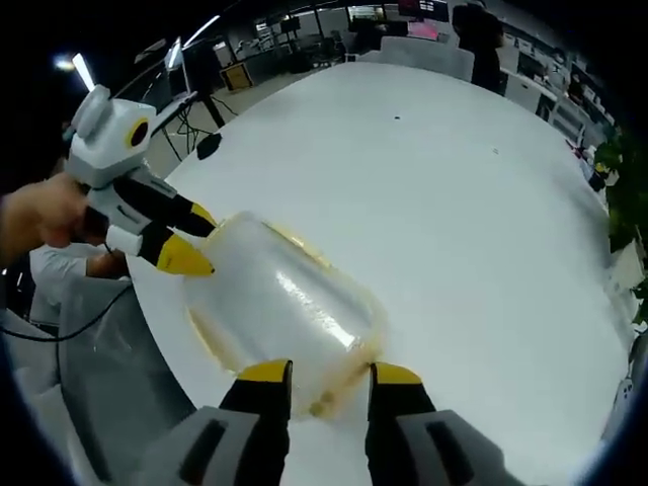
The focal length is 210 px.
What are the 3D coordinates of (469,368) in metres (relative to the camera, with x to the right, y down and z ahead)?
(0.141, 0.107, 0.153)

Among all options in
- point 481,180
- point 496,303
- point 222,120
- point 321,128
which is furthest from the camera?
point 222,120

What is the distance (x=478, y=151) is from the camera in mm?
276

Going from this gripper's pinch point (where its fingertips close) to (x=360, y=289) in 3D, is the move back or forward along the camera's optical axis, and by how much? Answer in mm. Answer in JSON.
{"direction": "forward", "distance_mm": 86}

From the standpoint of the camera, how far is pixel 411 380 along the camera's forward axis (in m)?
0.081

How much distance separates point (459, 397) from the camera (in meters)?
0.142

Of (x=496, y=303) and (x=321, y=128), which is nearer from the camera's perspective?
(x=496, y=303)

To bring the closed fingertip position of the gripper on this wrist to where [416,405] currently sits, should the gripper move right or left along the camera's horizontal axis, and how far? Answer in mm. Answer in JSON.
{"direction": "right", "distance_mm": 23}

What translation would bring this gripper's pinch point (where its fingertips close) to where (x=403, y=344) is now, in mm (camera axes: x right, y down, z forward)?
(63, 26, 53)

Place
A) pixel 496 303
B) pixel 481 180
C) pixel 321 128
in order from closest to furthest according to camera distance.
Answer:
pixel 496 303
pixel 481 180
pixel 321 128

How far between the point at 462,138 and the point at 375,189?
242 millimetres

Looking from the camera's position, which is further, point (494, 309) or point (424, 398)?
point (494, 309)

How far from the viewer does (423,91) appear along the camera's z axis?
419mm

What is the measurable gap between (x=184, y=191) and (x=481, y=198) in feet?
1.819

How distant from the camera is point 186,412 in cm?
18.7

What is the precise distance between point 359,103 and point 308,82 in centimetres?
34.6

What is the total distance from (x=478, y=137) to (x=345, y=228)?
35.8 centimetres

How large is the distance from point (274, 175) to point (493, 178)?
362mm

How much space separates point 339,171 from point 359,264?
0.155 metres

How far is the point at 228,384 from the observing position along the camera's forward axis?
0.628 feet

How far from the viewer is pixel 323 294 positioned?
20.2cm

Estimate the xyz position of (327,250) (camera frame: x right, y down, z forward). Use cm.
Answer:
(0.3, -0.9, 24.2)

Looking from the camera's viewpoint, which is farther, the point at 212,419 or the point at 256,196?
the point at 256,196

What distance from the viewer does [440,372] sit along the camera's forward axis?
159 millimetres

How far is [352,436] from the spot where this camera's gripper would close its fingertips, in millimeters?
115

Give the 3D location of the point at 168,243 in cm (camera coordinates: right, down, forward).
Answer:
(-11.8, -1.1, 13.0)

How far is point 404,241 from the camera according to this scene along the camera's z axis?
0.749 feet
